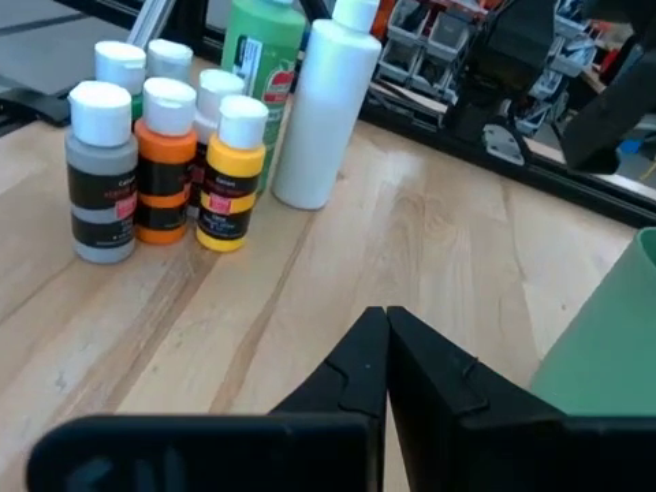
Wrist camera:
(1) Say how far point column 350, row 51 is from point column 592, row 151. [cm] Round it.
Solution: 17
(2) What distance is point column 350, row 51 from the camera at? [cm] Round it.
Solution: 29
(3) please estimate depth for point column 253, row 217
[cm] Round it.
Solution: 34
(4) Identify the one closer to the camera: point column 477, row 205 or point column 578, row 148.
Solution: point column 578, row 148
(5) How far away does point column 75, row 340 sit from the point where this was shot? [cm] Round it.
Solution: 22
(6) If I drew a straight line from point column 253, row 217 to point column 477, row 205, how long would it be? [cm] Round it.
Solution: 25
